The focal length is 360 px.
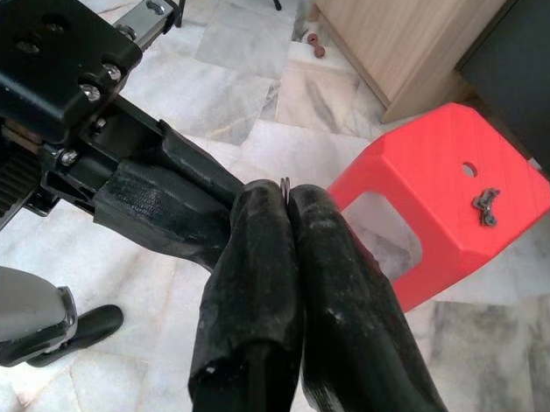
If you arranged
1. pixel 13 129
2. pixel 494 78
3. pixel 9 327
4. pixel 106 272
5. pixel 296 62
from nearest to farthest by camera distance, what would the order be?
pixel 13 129, pixel 9 327, pixel 106 272, pixel 494 78, pixel 296 62

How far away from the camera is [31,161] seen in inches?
4.21

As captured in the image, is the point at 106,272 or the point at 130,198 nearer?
the point at 130,198

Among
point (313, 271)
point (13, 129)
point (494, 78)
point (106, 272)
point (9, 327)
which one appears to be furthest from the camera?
point (494, 78)

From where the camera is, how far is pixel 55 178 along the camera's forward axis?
0.108 m

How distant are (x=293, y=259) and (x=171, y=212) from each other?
0.054 meters

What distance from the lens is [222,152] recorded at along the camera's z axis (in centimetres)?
107.0

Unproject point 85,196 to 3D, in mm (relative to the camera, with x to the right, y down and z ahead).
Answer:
(-58, -3, 107)

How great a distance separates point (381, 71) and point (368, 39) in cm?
11.6

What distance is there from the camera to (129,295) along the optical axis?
83.4 cm

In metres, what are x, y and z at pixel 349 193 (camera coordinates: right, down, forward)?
(0.150, -0.024, 0.712)

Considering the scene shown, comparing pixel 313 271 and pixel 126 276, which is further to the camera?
pixel 126 276

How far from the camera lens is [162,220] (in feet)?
0.340

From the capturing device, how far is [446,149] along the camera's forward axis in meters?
0.635

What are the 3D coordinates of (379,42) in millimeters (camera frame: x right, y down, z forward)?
(336, -527, 1127)

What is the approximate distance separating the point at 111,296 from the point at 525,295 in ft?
3.745

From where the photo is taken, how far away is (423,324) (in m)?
0.946

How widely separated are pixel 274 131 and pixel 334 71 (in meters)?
0.396

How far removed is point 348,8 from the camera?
1206mm

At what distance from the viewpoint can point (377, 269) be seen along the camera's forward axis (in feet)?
0.214

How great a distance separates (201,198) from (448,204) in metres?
0.558

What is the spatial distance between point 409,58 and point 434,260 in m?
0.712

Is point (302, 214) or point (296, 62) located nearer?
point (302, 214)
